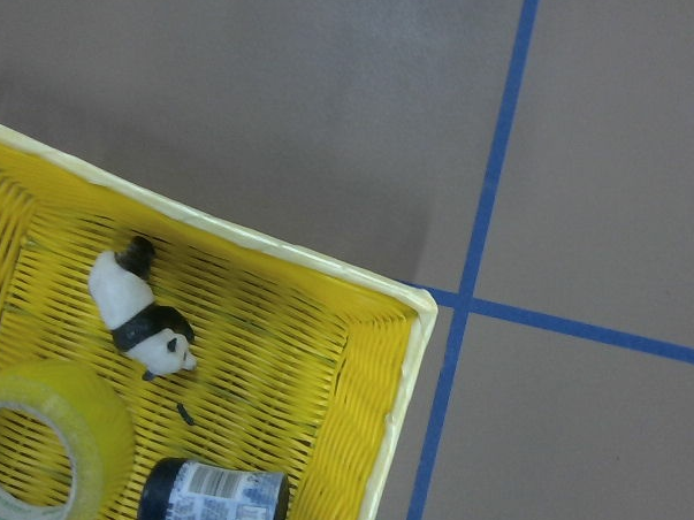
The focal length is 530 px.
How far is pixel (497, 295) from me, looking through this camera? I need it in cm. approximately 35.3 centimeters
Need the closer of pixel (455, 371) and pixel (53, 163) to the camera. pixel (53, 163)
If I'm looking through this camera, how far away is pixel (653, 359)? I need it in cm. approximately 35.5 centimeters
Is distance camera to pixel (191, 89) smaller than 20 centimeters? nope
Is distance camera to pixel (200, 283) smaller than 59 centimeters? yep
Compute the norm of the vector from pixel (497, 295) to pixel (53, 163). I need it in cm. approximately 27.6 centimeters
